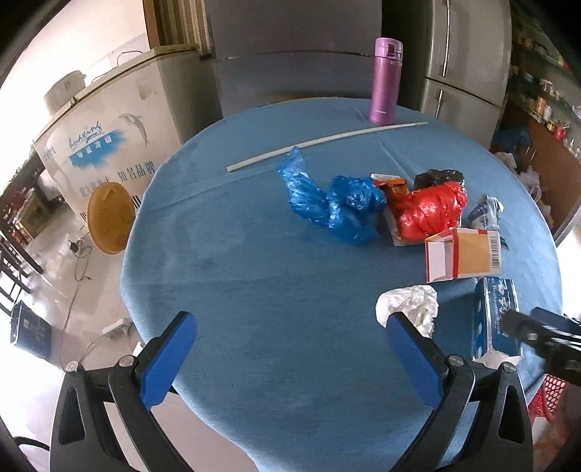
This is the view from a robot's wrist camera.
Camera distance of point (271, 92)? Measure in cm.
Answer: 63.2 cm
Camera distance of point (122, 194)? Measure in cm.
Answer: 77.6 cm
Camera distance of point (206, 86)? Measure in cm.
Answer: 82.3 cm
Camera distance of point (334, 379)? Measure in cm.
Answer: 15.9 cm
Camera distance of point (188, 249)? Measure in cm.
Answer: 24.9 cm
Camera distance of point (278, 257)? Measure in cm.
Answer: 23.5 cm
